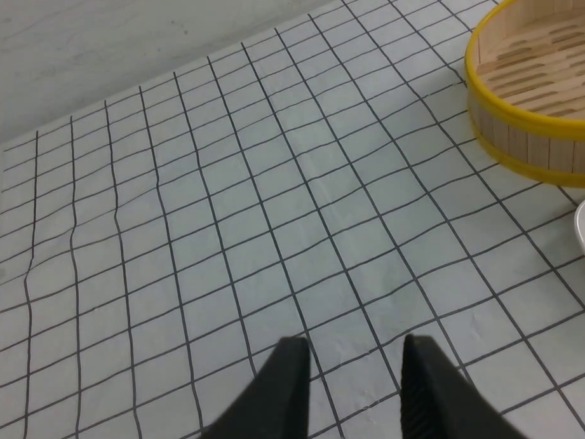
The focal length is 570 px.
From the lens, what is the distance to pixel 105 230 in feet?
2.080

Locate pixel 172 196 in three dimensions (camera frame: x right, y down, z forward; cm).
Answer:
(-13.0, -2.5, 63.5)

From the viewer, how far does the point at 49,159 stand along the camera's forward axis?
76.2 centimetres

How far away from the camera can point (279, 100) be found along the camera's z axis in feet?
2.263

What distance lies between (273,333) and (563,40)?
400mm

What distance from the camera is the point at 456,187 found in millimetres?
515

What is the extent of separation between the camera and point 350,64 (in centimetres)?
69.2

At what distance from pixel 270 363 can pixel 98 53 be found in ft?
2.410

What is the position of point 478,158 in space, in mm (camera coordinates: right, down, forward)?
(174, -57, 528)

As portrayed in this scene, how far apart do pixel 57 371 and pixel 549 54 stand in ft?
1.793

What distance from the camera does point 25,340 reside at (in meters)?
0.565

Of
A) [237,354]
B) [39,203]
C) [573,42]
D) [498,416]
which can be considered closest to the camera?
[498,416]

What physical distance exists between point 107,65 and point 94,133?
89 mm

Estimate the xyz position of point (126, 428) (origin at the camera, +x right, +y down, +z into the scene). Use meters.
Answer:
(-0.131, 0.166, 0.465)

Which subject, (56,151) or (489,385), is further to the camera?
(56,151)

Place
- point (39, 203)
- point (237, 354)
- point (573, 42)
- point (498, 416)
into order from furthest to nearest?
point (39, 203)
point (573, 42)
point (237, 354)
point (498, 416)

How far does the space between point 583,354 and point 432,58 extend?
384mm

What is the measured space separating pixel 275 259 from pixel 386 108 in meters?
0.214

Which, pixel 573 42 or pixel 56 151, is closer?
pixel 573 42

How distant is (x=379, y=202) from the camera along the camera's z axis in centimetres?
53.3

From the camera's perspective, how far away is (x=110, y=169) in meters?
0.705

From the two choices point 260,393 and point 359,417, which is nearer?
point 260,393

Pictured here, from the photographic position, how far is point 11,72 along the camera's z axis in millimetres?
737
